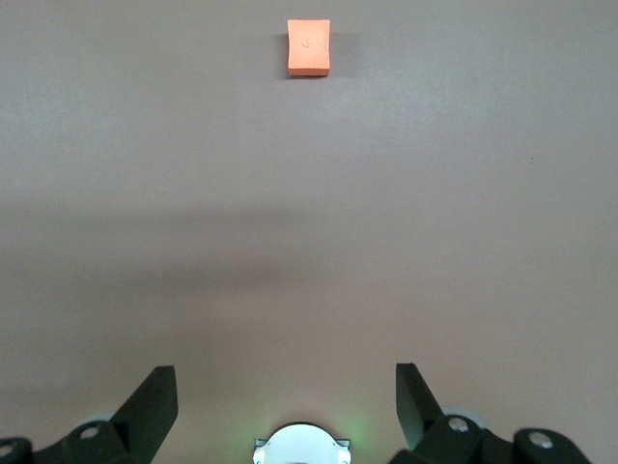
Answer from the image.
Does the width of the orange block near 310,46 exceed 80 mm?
no
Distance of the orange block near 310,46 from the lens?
Somewhere near 0.534 m.
